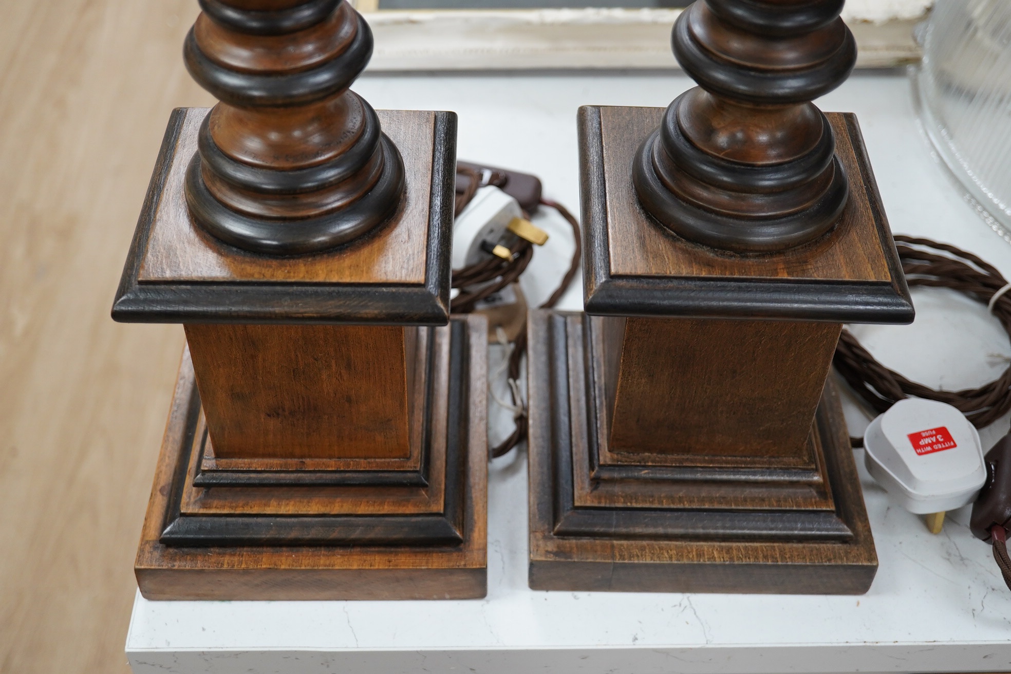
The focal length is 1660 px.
<question>What distance separates the stepped wooden base at (330, 504) from the camera?</question>
<answer>65.9 cm</answer>
<question>Tell me how far into the scene the dark stained wood ring at (303, 226) sits, measured from the camera.</question>
<answer>58.9 cm</answer>
<question>Which is nearer to us in this shot, the white plug at (925, 457) or the spot at (294, 190)?</question>
<answer>The spot at (294, 190)</answer>
<question>How much distance separates the camera from the spot at (14, 309)?</question>
<answer>91.7 cm</answer>
<question>How far is the white plug at (925, 457) from the dark stained wood ring at (303, 226)?</question>
<answer>27.7 cm</answer>
<question>How far does the spot at (797, 447) lie from the point of view of this shot?</question>
<answer>66.6 cm</answer>
